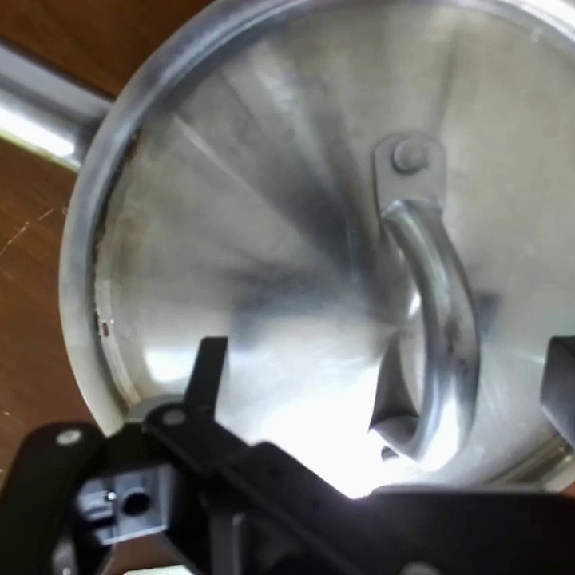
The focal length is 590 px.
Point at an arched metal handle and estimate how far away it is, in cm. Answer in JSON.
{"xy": [454, 348], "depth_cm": 14.8}
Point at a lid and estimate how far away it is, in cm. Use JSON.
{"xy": [404, 196], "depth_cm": 16.0}
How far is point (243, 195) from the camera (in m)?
0.160
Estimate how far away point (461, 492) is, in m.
0.096
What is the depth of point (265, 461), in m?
0.093
